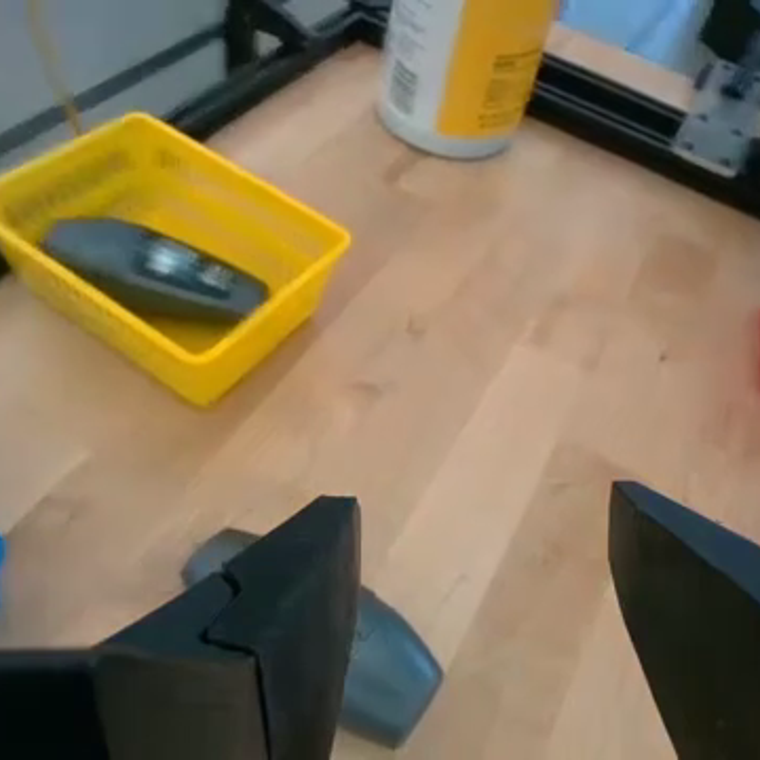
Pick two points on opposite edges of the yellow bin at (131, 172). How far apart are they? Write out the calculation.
Physical size ≈ 15.6 cm
Opposite edges: (41, 158), (291, 332)
Size in pixels = √((291 − 41)² + (332 − 158)²) = 305 px
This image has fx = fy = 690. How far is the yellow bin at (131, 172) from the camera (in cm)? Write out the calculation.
Distance = focal length × physical size ÷ size in pixels = 690 × 15.6 ÷ 305 = 35.3 cm
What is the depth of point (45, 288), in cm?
33.6
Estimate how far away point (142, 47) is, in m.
2.068
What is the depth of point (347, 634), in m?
0.094
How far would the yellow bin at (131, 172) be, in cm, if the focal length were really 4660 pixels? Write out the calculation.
Distance = focal length × physical size ÷ size in pixels = 4660 × 15.6 ÷ 305 = 238.3 cm
